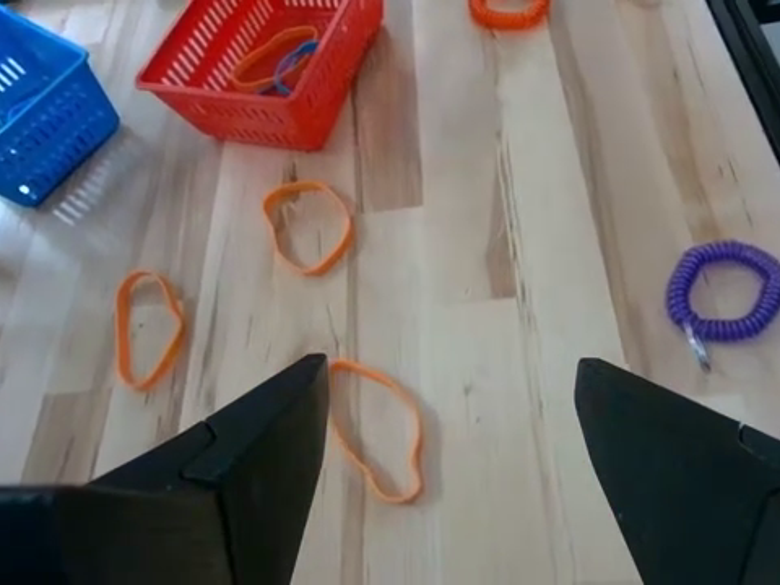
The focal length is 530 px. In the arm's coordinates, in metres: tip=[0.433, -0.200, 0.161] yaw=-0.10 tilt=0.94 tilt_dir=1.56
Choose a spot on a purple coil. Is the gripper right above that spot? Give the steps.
Purple coil: at (715, 330)
Where the gripper would land: (471, 519)
Error right in the picture ≈ 0.114 m
Error up in the picture ≈ 0.071 m
Picture right, in the arm's axes = (cos(yaw), sin(yaw)) = (cos(-0.10), sin(-0.10)) = (0.995, -0.100)
Picture up, in the arm's axes = (-sin(yaw), cos(yaw)) = (0.100, 0.995)
Move = error right × picture right + error up × picture up = 0.114 × (0.995, -0.100) + 0.071 × (0.100, 0.995) = (0.121, 0.059) m
Target = tip + move = (0.433, -0.200) + (0.121, 0.059) = (0.554, -0.141) m
Length of the move = √(0.121² + 0.059²) = 0.135 m
Lined up (within 0.02 m)? 0.135 ≥ 0.02, so no
